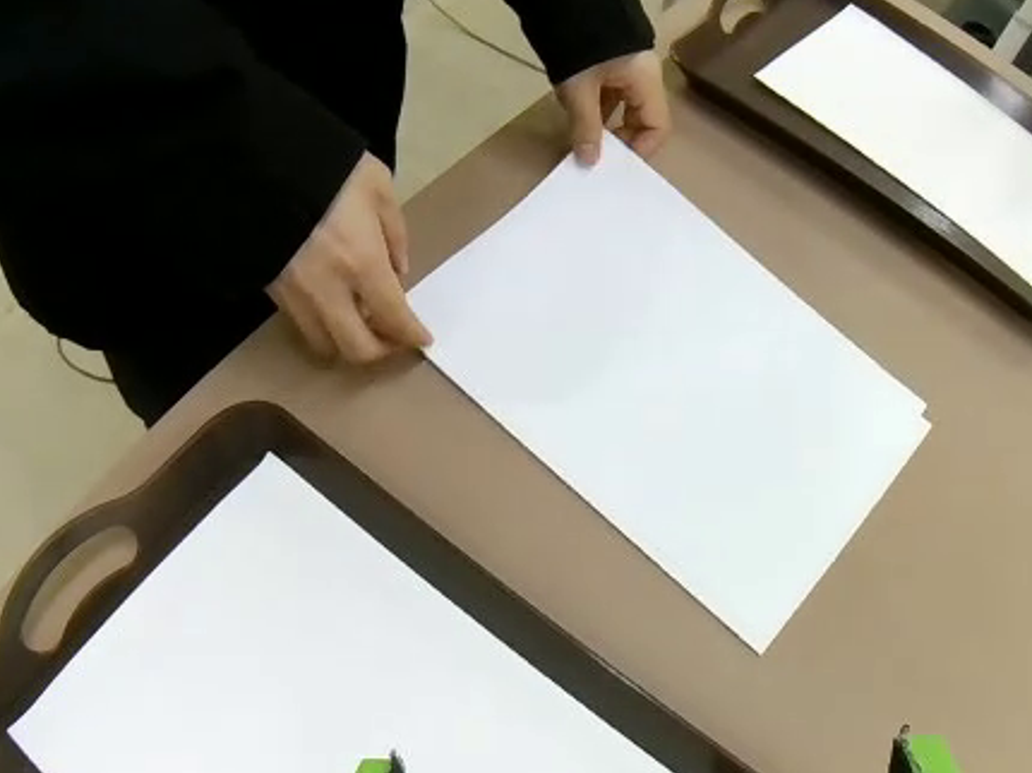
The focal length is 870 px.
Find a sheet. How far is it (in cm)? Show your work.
Location: (726, 426)
Edge pixels: (497, 225), (850, 536)
Span in the image = √((850 - 497)² + (536 - 225)²) = 470 px
Actual span ≈ 29.6 cm
Distance from the camera = focal length × actual span / span in the image = 870 × 29.6 / 470 = 54.8 cm
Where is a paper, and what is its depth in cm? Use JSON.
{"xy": [282, 651], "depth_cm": 40.5}
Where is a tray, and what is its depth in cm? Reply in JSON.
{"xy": [726, 51], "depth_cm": 66.6}
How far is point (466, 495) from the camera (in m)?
0.46
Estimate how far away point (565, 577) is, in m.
0.46
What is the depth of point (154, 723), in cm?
37.6
